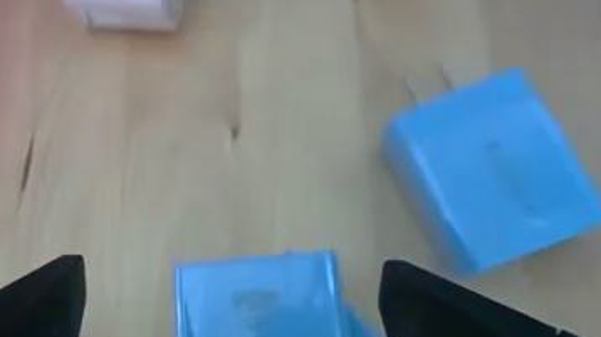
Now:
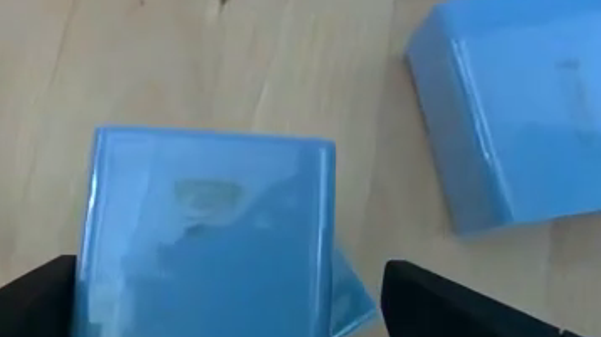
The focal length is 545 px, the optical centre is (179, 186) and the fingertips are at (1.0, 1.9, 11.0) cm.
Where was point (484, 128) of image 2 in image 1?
[442, 204]
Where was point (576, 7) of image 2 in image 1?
[491, 103]
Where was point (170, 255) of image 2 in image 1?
out of view
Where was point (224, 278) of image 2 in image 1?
out of view
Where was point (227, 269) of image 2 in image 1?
out of view
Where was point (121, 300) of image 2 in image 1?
out of view
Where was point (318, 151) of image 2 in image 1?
[324, 260]
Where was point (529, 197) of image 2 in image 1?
[487, 247]
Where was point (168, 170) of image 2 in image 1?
[224, 286]
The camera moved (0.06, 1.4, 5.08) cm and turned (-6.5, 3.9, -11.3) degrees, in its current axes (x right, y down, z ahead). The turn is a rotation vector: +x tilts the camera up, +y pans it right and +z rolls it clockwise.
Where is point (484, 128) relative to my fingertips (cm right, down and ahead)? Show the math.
Same point in image 1: (442, 204)
Lens distortion: small
With the camera's turn undone = (442, 204) rotated by (6.5, -3.9, 11.3) degrees = (395, 189)
Parallax in x = 395 - 484 = -89 px
Pixels from centre = 395 - 179 = 216 px
Depth = (focal length * move right - pixels from centre * move ahead) / parallax = (545 * 0.06 - 216 * 5.08) / (-89) = (32.7 - 1097.28) / (-89) = -1064.58 / (-89) = 12.0 cm
Right of the camera = (x - centre x) * depth / focal length = (484 - 179) * 12.0 / 545 = 6.7 cm
Down from the camera = (y - centre y) * depth / focal length = (128 - 186) * 12.0 / 545 = -1.3 cm
Offset = (right, down, depth) - fingertips = (6.7, -1.3, 12.0) - (1.0, 1.9, 11.0) = (5.7, -3.2, 1.0) cm
Would closing now pinch that exact spot? no
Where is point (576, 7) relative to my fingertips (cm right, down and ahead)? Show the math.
Same point in image 1: (491, 103)
Lens distortion: small
With the camera's turn undone = (491, 103) rotated by (6.5, -3.9, 11.3) degrees = (464, 102)
Parallax in x = 464 - 576 = -112 px
Pixels from centre = 464 - 179 = 285 px
Depth = (focal length * move right - pixels from centre * move ahead) / parallax = (545 * 0.06 - 285 * 5.08) / (-112) = (32.7 - 1447.8) / (-112) = -1415.1 / (-112) = 12.6 cm
Right of the camera ~ 9.3 cm
Down from the camera ~ -4.2 cm
Offset = (right, down, depth) - fingertips = (9.3, -4.2, 12.6) - (1.0, 1.9, 11.0) = (8.3, -6.1, 1.6) cm
Would closing now pinch that exact spot? no
